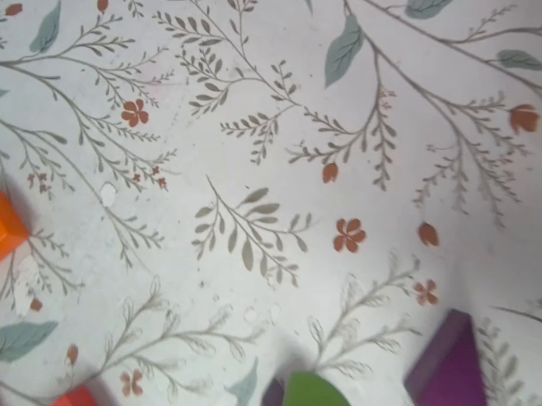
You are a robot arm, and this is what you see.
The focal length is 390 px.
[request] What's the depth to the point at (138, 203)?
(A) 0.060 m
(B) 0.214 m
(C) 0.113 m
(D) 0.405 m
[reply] B
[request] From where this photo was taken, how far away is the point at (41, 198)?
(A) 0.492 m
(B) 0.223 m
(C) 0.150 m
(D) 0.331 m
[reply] B
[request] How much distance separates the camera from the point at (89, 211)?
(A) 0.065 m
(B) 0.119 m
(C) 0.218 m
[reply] C
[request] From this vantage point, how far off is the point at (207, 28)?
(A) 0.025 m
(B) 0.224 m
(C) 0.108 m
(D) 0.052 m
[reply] B
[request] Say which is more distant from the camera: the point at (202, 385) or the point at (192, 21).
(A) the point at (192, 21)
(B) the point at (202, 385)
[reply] A
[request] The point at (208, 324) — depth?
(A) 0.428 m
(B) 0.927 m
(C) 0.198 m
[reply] C
